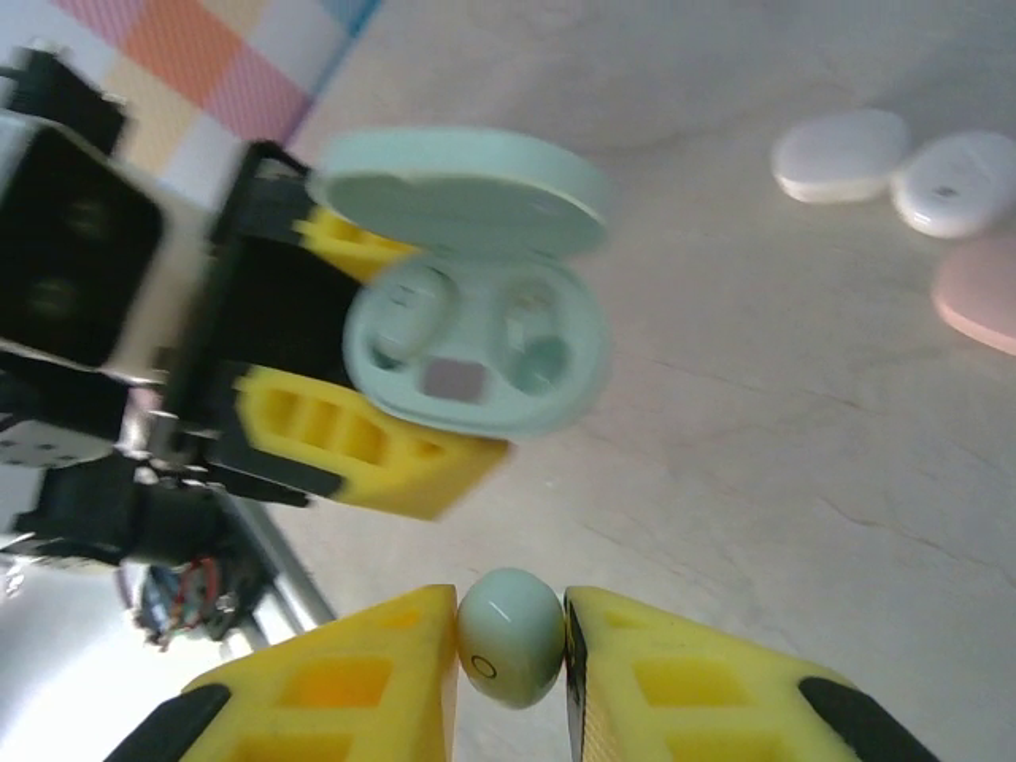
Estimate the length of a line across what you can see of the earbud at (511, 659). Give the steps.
Real size ~ 1.9 cm
Edges: (511, 569), (511, 708)
Apparent size = 708 - 569 = 139 px
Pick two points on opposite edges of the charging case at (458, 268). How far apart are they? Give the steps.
Real size ~ 5.8 cm
Edges: (455, 431), (461, 130)
Apparent size = sqrt((461 - 455)**2 + (431 - 130)**2) = 301 px
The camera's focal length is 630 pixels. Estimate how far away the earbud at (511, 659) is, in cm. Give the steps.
Distance from the camera = focal length * real size / apparent size = 630 * 1.9 / 139 = 8.6 cm
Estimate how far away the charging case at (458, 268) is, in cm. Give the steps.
Distance from the camera = focal length * real size / apparent size = 630 * 5.8 / 301 = 12.1 cm
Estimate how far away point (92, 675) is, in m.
0.556
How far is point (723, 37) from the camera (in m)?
0.399
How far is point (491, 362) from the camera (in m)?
0.129
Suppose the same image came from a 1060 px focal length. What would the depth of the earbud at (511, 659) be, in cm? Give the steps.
Distance from the camera = focal length * real size / apparent size = 1060 * 1.9 / 139 = 14.5 cm
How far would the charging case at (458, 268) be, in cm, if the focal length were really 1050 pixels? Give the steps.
Distance from the camera = focal length * real size / apparent size = 1050 * 5.8 / 301 = 20.2 cm
